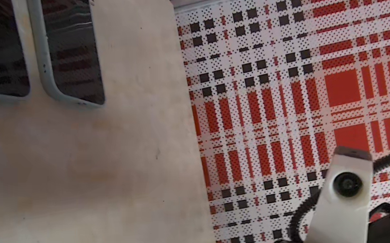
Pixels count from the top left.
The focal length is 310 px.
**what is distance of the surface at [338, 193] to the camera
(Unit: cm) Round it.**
About 21 centimetres from the camera.

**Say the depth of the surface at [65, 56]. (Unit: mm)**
Estimated at 328 millimetres.

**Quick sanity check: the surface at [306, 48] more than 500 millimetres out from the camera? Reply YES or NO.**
YES.

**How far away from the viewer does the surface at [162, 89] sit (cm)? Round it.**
It's roughly 55 centimetres from the lens.

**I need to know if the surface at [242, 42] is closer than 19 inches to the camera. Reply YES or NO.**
NO.

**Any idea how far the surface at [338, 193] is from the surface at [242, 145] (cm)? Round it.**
It comes to 50 centimetres.

